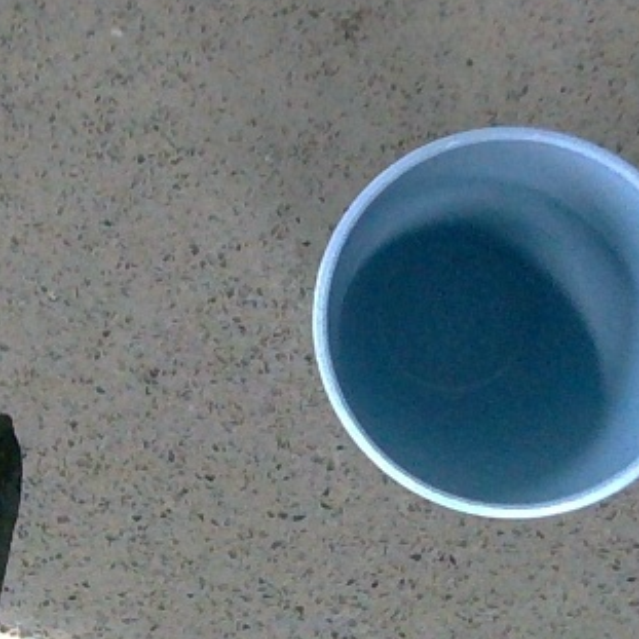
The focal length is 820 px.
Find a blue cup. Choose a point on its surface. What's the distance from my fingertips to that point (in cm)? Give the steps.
Where the fingertips would meet: pixel (346, 447), depth ≈ 10.2 cm
Blue cup: pixel (514, 305), depth ≈ 26.2 cm
Ahead = object depth - fingertip depth = 26.2 - 10.2 = 16.0 cm
Right of the fingertips ≈ 6.8 cm
Down from the fingertips ≈ -1.2 cm
Total distance = √(ahead² + right² + down²) = √(16.0² + 6.8² + (-1.2)²) = 17.4 cm
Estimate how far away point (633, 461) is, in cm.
15.5
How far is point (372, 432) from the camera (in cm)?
17.4
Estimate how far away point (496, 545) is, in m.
0.257
